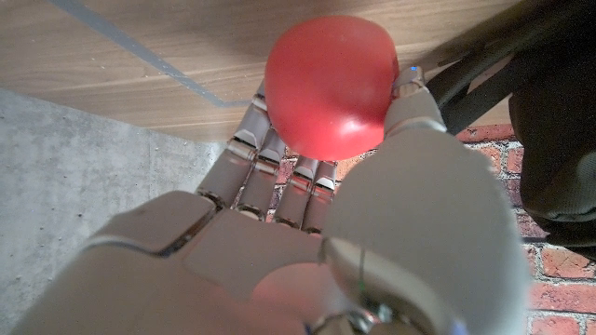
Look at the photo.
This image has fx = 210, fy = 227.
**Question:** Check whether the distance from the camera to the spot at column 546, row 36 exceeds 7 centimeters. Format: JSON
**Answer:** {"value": true}

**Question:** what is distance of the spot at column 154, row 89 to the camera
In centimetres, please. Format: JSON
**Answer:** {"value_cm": 25.8}

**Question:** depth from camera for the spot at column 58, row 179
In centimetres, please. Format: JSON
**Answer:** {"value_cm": 29.6}

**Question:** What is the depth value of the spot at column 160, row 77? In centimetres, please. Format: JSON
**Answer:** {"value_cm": 23.1}

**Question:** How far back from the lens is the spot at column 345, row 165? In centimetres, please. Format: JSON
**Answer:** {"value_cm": 55.4}

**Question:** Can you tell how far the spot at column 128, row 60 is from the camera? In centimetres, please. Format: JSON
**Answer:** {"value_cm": 19.7}

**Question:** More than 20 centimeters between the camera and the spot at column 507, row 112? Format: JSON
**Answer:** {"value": true}

